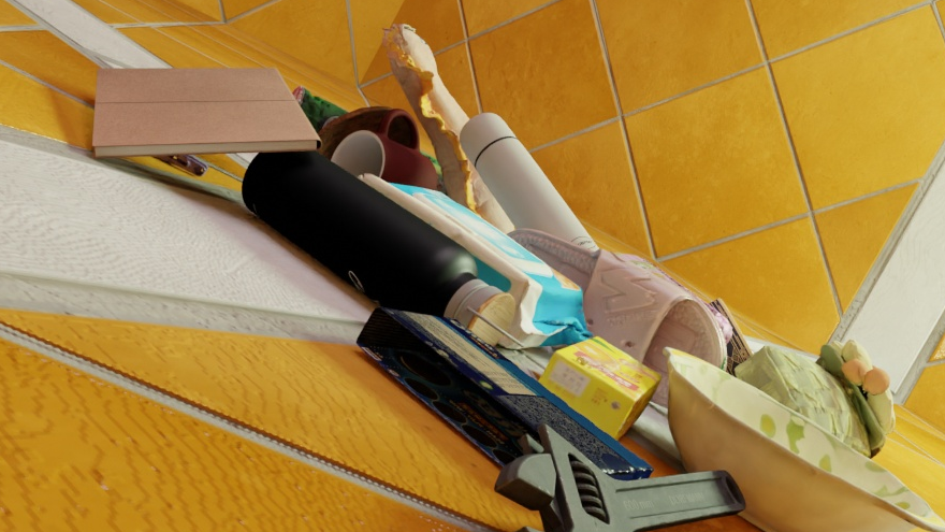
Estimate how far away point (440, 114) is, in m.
0.992
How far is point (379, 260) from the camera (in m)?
0.615
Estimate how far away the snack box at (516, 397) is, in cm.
51.1
